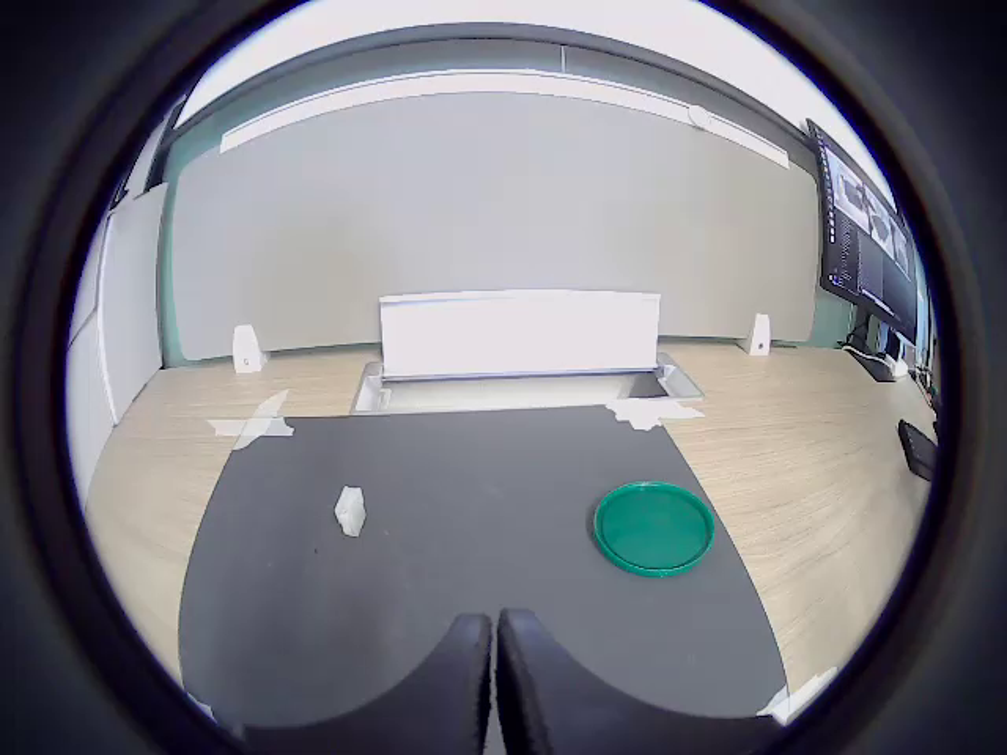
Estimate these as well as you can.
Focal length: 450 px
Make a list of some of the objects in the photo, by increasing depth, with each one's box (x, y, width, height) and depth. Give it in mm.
dark gray mat: [179, 407, 606, 320]; 238 mm
small white object: [334, 486, 33, 52]; 251 mm
green round plate: [595, 481, 119, 96]; 266 mm
small white object: [688, 104, 23, 27]; 366 mm
small white object: [606, 398, 99, 33]; 392 mm
small white object: [233, 324, 36, 50]; 458 mm
small white object: [738, 313, 33, 42]; 515 mm

